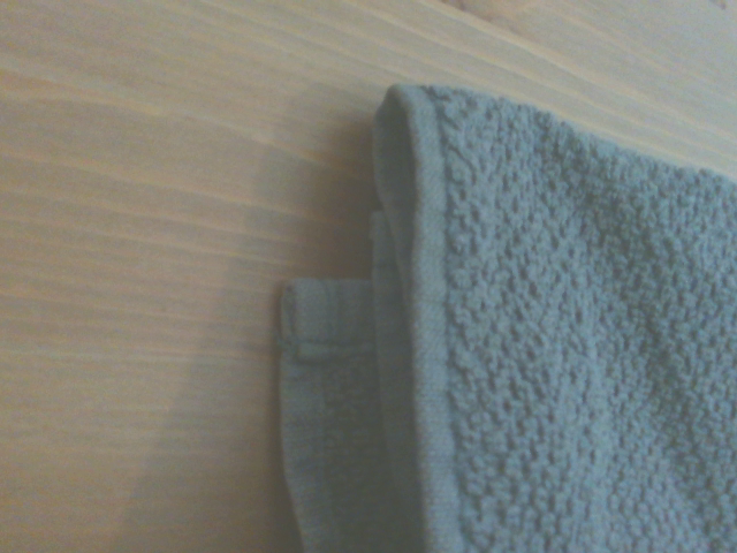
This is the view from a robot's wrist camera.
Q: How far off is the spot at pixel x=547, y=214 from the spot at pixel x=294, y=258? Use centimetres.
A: 5.7 centimetres
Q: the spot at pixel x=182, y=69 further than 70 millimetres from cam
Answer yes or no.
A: yes
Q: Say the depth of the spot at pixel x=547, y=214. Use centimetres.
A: 15.4 centimetres
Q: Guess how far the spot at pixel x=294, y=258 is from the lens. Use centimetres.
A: 14.3 centimetres
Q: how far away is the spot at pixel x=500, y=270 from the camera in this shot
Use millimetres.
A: 138 millimetres
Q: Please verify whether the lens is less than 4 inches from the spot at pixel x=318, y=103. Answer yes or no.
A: no
